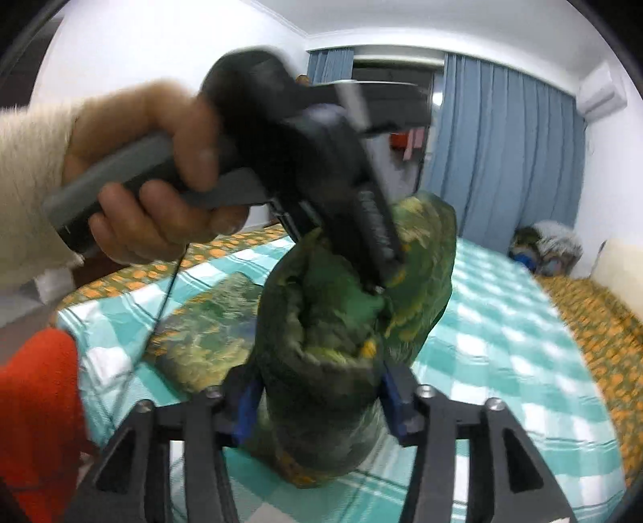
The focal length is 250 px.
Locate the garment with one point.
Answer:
(334, 322)

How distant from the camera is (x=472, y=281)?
871mm

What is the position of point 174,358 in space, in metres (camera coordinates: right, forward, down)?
(-0.191, 0.279, 0.109)

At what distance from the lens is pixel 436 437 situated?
0.189ft

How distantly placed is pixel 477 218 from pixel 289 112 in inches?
97.80

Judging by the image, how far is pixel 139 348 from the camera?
32.3cm

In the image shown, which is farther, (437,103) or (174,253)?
(437,103)

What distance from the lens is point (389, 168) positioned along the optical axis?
3758mm

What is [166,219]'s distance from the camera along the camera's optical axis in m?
0.083

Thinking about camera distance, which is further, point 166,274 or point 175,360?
point 166,274

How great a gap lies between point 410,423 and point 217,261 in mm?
697

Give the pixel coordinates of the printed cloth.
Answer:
(205,334)

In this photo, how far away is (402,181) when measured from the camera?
12.152 feet

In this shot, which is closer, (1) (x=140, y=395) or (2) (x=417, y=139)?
(1) (x=140, y=395)

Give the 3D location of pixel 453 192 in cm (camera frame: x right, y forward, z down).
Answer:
(132.6, 205.6, -82.6)

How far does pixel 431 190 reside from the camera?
2.169 meters

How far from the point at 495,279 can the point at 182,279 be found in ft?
4.154

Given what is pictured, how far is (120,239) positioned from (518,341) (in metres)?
0.804

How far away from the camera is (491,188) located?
1.775 m
